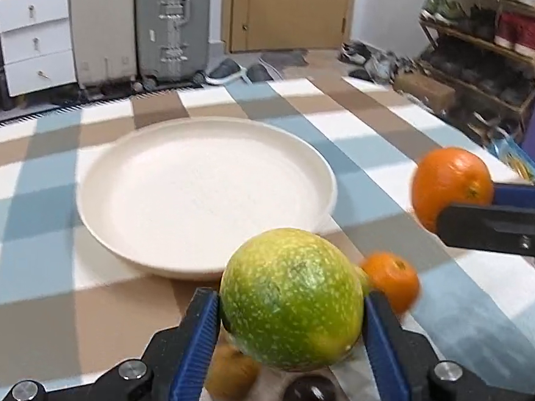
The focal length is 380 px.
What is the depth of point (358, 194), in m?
0.40
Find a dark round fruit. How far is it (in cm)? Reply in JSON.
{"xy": [310, 395], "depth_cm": 18.7}
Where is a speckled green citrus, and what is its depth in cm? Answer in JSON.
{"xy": [292, 307], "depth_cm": 10.5}
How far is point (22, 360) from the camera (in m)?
0.20
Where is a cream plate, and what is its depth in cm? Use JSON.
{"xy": [301, 167], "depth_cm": 40.0}
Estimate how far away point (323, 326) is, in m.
0.10
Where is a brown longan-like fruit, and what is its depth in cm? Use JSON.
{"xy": [231, 371], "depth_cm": 19.3}
